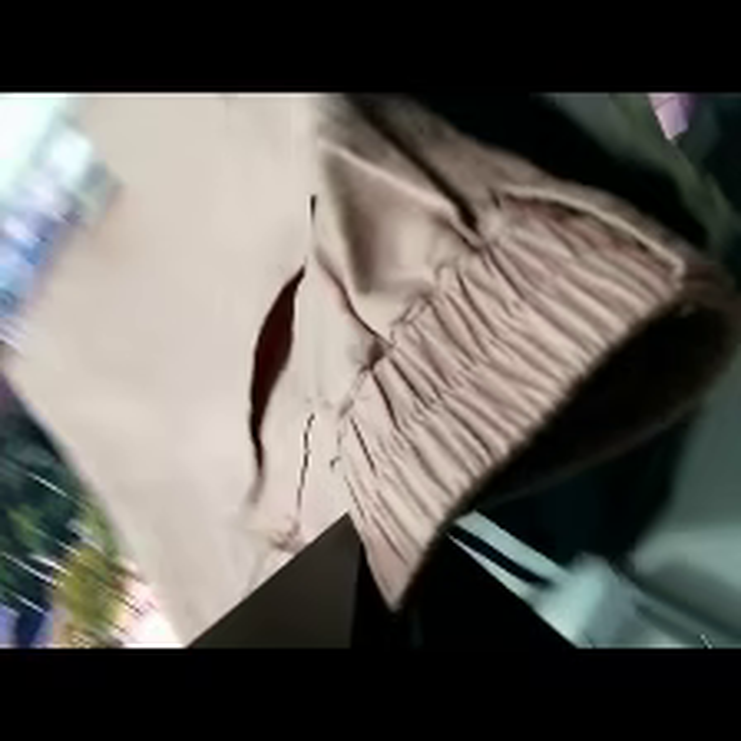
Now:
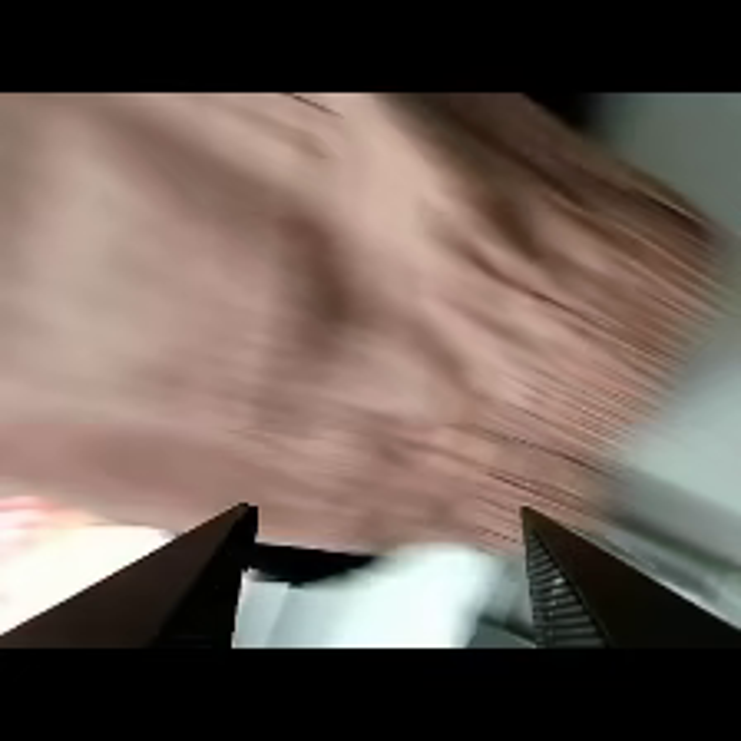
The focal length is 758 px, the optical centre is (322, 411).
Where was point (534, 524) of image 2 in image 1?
on the gripper
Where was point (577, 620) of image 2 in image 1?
on the gripper
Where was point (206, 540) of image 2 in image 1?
on the gripper
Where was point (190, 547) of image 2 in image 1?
on the gripper
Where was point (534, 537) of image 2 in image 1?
on the gripper
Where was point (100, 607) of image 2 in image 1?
on the gripper
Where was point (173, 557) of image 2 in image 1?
on the gripper
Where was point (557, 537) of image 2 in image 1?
on the gripper
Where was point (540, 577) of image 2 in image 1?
on the gripper
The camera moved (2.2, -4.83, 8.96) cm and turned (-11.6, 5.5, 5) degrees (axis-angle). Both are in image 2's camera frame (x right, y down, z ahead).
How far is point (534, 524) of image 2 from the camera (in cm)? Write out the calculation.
Match in image 1: it moves with the camera, so can't triangulate
Estimated depth ≈ 15.6 cm
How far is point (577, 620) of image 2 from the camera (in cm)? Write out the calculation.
Match in image 1: it moves with the camera, so can't triangulate
Estimated depth ≈ 13.0 cm
